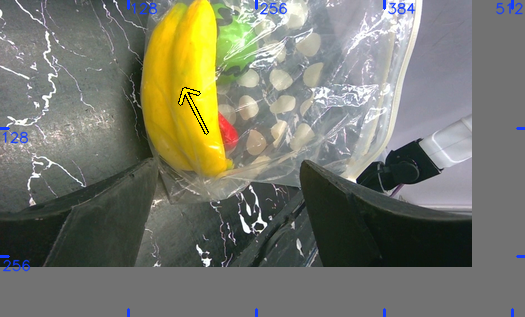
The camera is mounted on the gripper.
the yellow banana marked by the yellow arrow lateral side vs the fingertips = Left
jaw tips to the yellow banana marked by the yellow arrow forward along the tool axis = 5.7 centimeters
